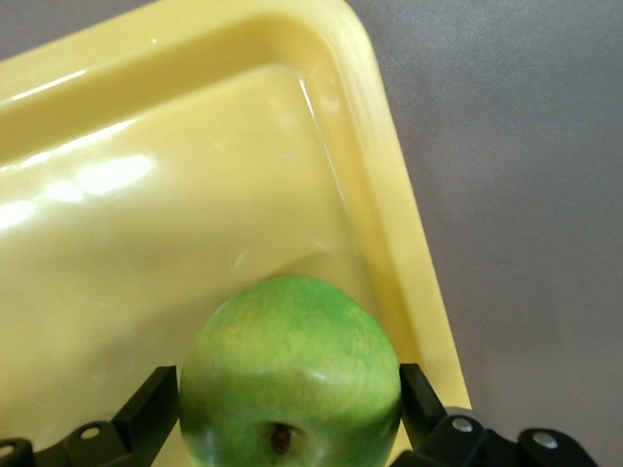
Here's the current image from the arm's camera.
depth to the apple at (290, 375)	11.3 centimetres
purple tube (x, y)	No purple tube visible
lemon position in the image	Can't see any lemon
